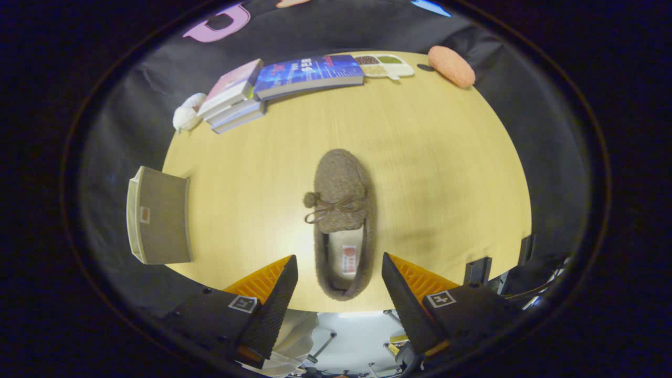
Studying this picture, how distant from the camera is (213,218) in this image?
0.320m

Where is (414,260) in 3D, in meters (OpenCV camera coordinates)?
(0.121, 0.123, 0.247)

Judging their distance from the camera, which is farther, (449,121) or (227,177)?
(227,177)

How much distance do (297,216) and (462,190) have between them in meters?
0.303

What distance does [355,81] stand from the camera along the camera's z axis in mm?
321

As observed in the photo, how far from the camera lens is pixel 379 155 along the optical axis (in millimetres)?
292

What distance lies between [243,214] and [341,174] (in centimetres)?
23.1

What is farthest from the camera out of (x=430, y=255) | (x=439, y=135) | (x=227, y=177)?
(x=227, y=177)

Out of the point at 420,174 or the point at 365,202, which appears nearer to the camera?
the point at 365,202

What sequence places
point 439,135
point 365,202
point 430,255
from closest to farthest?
point 365,202 → point 430,255 → point 439,135

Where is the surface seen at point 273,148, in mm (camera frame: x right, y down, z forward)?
(-142, -114, 332)

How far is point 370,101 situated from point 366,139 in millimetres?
123

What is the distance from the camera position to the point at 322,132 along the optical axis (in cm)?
32.5

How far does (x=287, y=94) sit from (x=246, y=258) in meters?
0.433

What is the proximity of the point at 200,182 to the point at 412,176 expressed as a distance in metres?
0.505

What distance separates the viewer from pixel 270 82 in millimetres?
298

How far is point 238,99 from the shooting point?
0.290 m

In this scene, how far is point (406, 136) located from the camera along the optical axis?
11.38 inches

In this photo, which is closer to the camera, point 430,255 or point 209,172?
point 430,255

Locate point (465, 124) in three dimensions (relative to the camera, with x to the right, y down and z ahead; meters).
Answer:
(0.278, -0.182, 0.275)

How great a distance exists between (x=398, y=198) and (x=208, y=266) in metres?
0.472

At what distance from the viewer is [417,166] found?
27.6 centimetres

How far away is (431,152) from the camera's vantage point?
0.276 metres
